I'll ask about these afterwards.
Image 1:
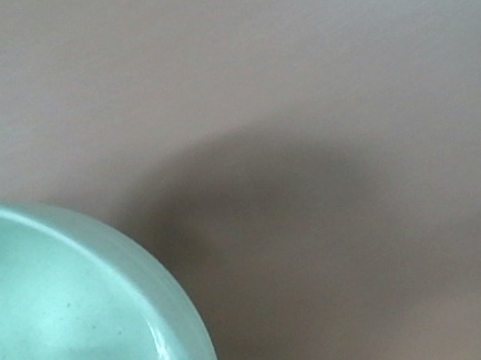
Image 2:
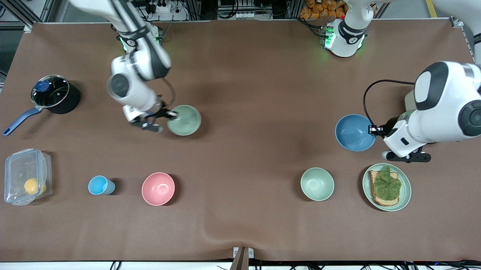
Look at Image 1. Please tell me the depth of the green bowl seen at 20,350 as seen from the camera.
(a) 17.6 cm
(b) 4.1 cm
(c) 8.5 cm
(a) 17.6 cm
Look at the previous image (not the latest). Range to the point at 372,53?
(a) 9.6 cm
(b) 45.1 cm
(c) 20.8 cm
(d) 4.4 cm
(c) 20.8 cm
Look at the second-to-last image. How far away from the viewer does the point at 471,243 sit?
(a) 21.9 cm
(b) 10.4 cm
(a) 21.9 cm
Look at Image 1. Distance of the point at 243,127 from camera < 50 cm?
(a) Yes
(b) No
(a) Yes
